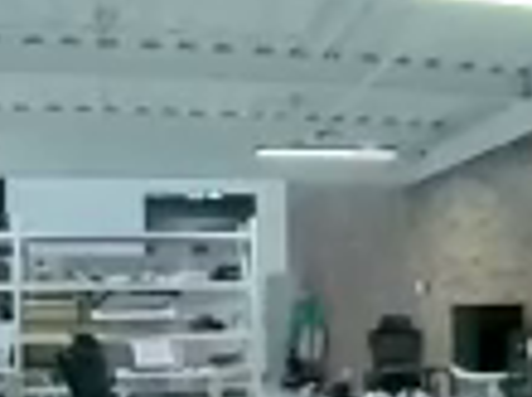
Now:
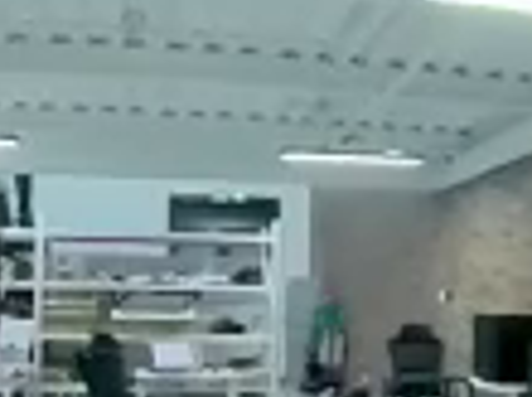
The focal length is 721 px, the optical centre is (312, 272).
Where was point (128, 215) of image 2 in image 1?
[104, 215]
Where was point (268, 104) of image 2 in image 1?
[242, 101]
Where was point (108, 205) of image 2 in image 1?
[84, 206]
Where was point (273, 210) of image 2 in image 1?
[249, 207]
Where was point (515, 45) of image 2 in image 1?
[486, 37]
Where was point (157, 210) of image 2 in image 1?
[132, 210]
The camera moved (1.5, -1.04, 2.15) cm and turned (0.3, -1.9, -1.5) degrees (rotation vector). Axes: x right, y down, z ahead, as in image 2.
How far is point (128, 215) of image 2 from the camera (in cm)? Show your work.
Match in image 1: (104, 215)
Lens distortion: small
Corrected for the turn = (104, 215) rotated by (-0.3, 1.9, 1.5) degrees = (131, 214)
Parallax in x = 131 - 128 = 3 px, too small to triangulate
Depth ≈ 485.2 cm
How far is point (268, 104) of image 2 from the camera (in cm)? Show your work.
Match in image 1: (242, 101)
Lens distortion: small
Corrected for the turn = (242, 101) rotated by (-0.3, 1.9, 1.5) degrees = (271, 104)
Parallax in x = 271 - 268 = 3 px, too small to triangulate
Depth ≈ 485.0 cm
